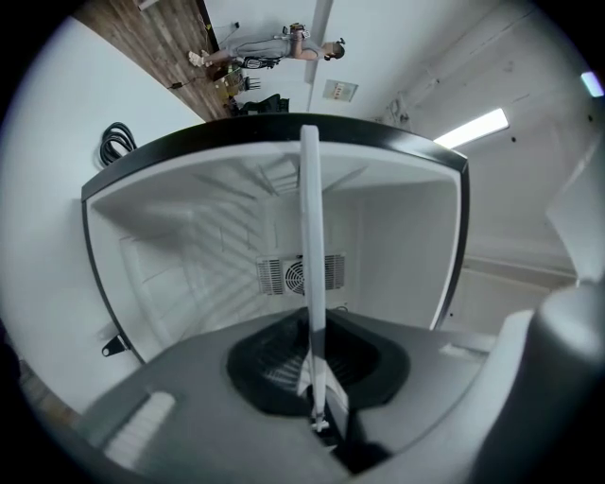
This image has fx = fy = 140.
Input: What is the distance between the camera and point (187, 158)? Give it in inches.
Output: 3.2 inches
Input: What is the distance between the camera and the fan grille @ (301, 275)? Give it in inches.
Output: 12.6 inches
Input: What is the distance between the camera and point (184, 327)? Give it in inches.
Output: 8.5 inches
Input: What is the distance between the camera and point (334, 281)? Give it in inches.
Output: 13.4 inches
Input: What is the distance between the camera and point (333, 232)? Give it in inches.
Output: 12.4 inches
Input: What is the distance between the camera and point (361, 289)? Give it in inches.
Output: 12.7 inches
